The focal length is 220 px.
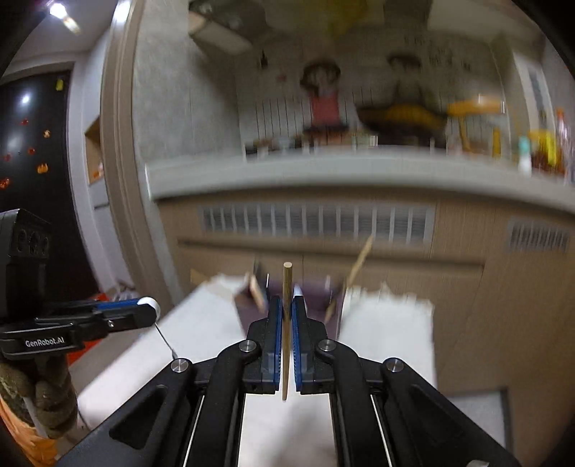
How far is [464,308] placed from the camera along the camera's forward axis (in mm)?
391

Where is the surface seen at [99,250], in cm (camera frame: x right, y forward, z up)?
(-159.6, 139.3, -5.2)

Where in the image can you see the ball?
(145, 300)

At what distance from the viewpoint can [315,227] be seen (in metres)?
0.48

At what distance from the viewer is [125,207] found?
0.55 metres

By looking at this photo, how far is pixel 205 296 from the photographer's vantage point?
0.56m

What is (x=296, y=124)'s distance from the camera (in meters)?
0.93

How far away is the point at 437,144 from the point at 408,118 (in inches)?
5.62

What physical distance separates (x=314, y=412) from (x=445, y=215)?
16.57 inches

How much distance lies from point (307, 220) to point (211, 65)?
92.8 cm

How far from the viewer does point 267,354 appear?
3.10 inches

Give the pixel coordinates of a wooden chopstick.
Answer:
(286,323)

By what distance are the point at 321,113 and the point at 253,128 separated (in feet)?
1.18

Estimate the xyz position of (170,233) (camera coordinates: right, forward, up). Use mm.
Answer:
(-400, 688, 36)

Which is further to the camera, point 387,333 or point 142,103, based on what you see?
point 142,103

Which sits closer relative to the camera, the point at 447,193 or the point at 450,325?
the point at 447,193

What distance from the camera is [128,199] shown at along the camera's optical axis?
0.54m

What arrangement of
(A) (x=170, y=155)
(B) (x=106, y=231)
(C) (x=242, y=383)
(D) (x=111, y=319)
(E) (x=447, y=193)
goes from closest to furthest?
(C) (x=242, y=383) → (D) (x=111, y=319) → (E) (x=447, y=193) → (A) (x=170, y=155) → (B) (x=106, y=231)

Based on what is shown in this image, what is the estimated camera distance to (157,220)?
0.66 metres
